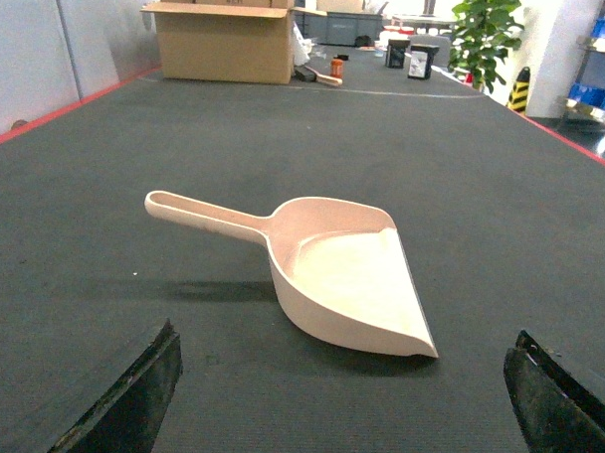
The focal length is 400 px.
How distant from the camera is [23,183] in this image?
2.159 feet

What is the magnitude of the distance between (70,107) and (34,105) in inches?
4.67

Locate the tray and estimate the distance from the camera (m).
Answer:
(337, 274), 0.454 m

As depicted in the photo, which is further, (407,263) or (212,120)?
(212,120)

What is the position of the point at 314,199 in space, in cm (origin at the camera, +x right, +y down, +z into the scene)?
(1.6, -3.4, 50.3)

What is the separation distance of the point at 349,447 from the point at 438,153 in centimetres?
71.5

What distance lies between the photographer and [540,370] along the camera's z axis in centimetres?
8.5

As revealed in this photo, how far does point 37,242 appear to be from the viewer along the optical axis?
50.1 cm

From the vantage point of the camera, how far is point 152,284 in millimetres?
434

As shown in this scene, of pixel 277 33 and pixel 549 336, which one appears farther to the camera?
pixel 277 33

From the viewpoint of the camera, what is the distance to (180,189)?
2.136ft

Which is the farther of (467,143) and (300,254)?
(467,143)

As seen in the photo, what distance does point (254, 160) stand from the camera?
78.5cm

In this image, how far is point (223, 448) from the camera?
0.28 meters

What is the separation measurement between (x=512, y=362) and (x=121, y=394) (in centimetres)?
8.9

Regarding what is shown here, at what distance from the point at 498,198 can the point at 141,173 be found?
0.62 m

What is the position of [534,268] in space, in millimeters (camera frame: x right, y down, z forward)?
(289, 53, 485)

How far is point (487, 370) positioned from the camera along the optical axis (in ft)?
1.13
